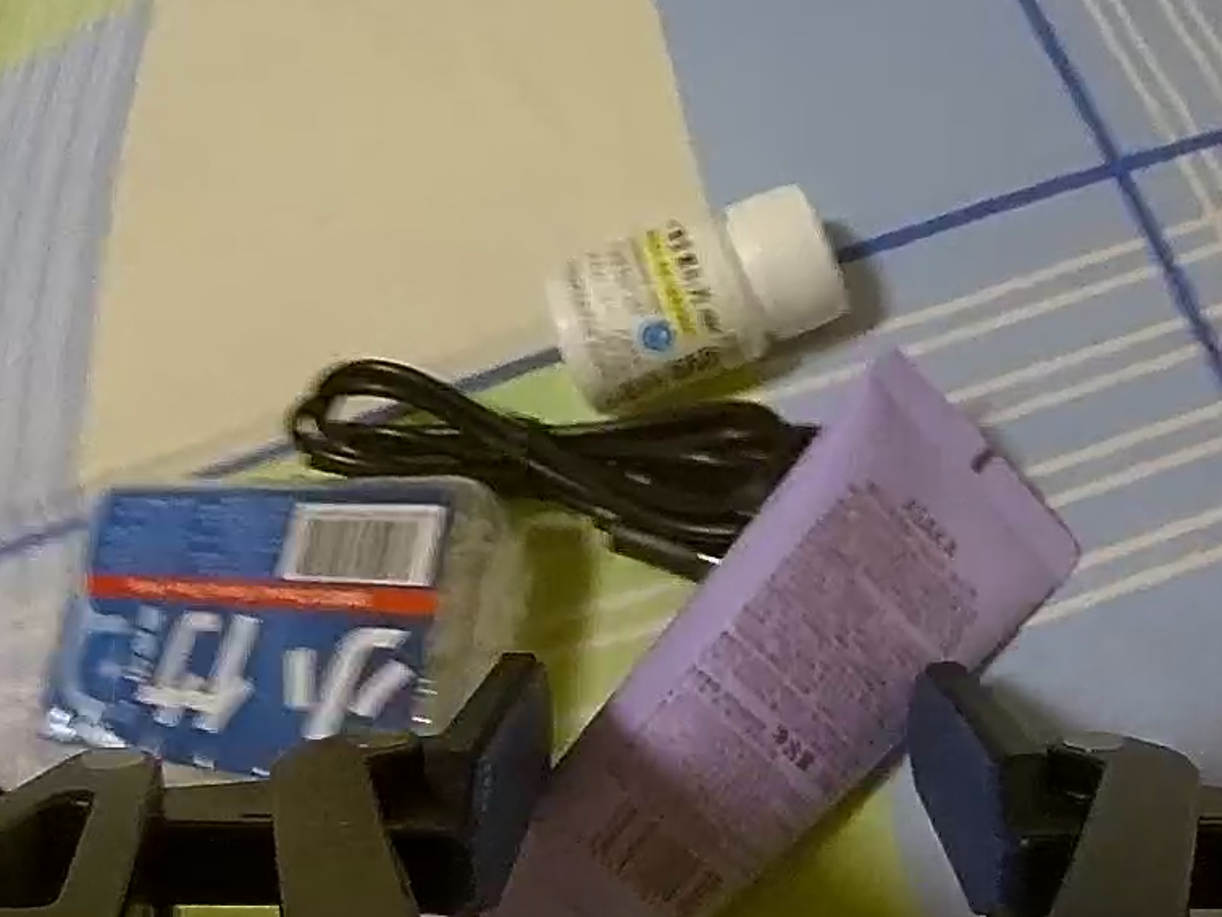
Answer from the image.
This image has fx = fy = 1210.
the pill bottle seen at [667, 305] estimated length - 0.049m
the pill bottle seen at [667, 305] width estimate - 0.027m
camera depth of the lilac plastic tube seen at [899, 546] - 0.169m
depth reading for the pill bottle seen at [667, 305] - 0.199m
